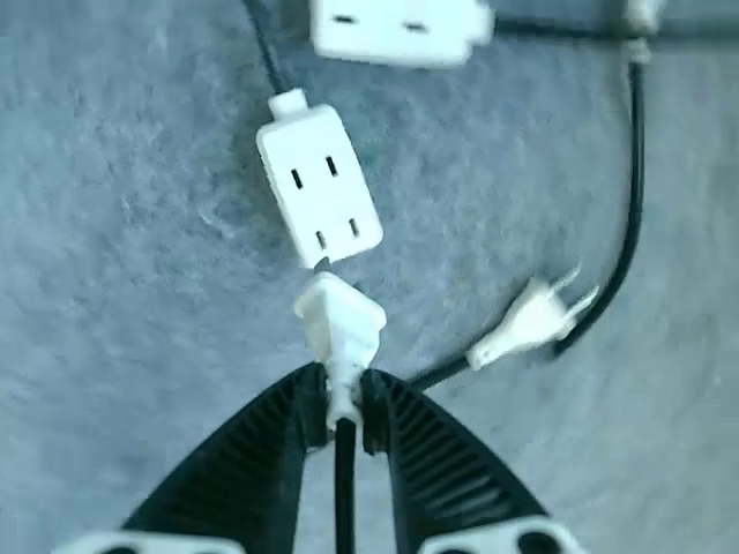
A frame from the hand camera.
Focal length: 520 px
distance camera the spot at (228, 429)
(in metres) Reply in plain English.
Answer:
0.099 m.
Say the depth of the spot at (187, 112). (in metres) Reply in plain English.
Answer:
Around 0.179 m.
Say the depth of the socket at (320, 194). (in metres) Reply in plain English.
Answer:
0.174 m, roughly.
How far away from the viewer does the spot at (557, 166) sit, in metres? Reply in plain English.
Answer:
Somewhere near 0.200 m.
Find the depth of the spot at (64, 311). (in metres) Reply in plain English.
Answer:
Its depth is about 0.195 m.
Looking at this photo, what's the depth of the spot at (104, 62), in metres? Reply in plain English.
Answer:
0.171 m.
